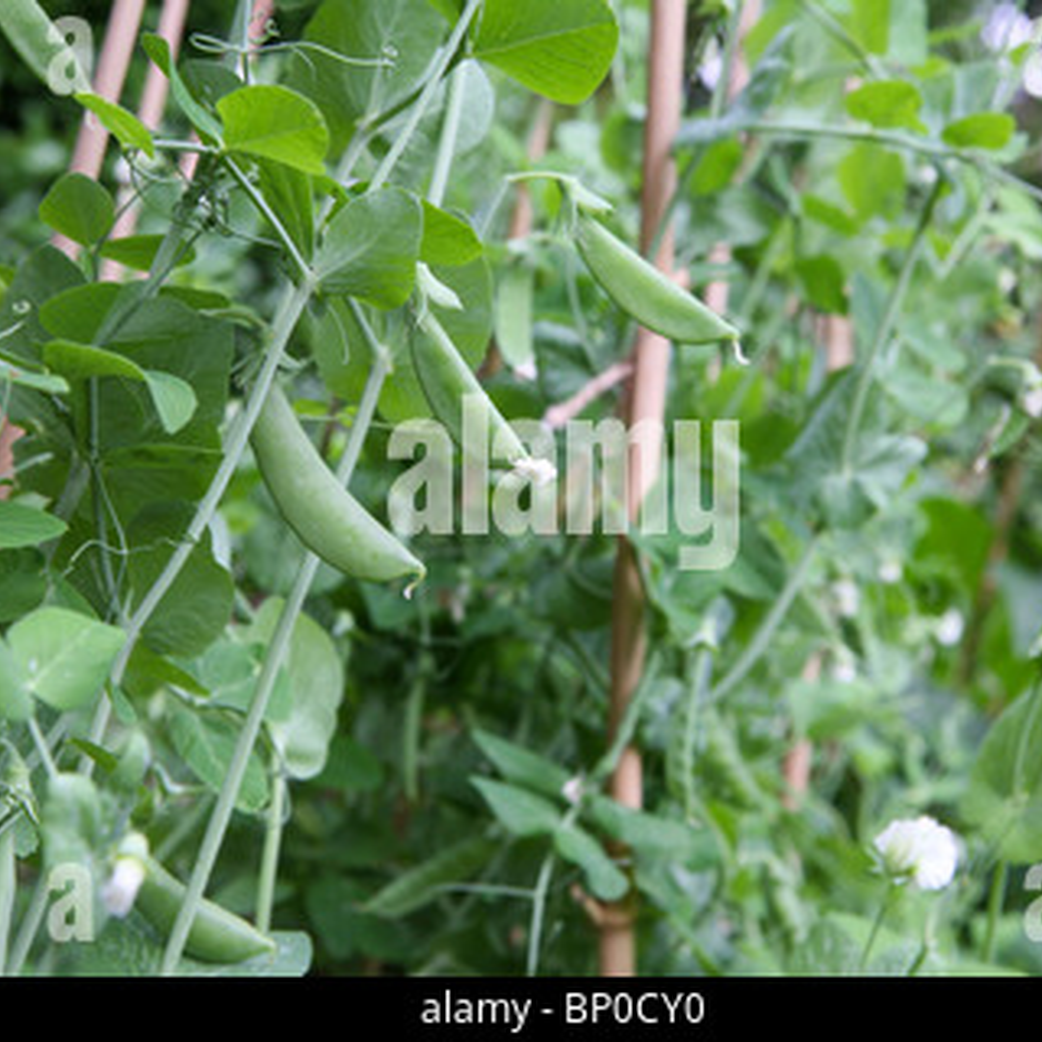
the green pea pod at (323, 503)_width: 1.9 cm
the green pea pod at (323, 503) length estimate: 6.1 cm
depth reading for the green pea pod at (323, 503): 58.8 cm
